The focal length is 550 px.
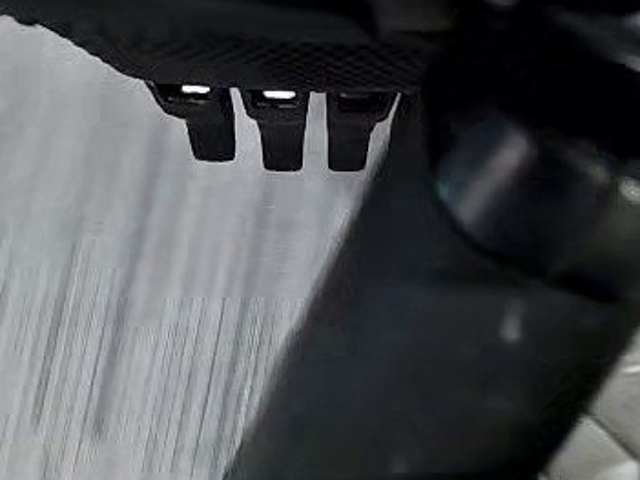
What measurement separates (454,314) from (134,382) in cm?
56.5

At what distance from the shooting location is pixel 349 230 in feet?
0.24

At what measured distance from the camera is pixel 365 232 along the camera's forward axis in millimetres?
66

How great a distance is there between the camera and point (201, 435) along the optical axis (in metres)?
0.56

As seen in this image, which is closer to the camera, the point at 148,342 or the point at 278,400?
the point at 278,400

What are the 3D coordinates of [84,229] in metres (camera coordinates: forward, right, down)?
(0.581, -0.243, -0.011)

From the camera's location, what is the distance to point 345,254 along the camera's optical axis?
0.225 feet

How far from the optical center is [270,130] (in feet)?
0.61

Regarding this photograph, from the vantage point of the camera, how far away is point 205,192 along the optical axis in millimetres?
576

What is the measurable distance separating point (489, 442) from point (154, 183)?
0.56 meters

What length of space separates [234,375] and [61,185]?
0.885 feet

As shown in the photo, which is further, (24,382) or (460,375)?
(24,382)

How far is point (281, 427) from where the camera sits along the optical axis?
7.0 centimetres

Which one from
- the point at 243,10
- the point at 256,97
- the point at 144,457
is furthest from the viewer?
the point at 144,457

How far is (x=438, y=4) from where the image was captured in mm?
50

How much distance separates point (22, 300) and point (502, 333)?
0.62m

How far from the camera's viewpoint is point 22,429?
22.48 inches

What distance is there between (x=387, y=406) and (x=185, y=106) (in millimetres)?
108

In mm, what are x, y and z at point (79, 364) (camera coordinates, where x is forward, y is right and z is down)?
(571, -244, 127)

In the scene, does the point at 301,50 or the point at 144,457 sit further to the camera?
the point at 144,457

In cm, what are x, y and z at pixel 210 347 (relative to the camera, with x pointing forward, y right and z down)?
(56.3, -10.9, 11.0)

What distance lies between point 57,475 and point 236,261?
27.8cm

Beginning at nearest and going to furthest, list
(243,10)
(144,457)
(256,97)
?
(243,10)
(256,97)
(144,457)
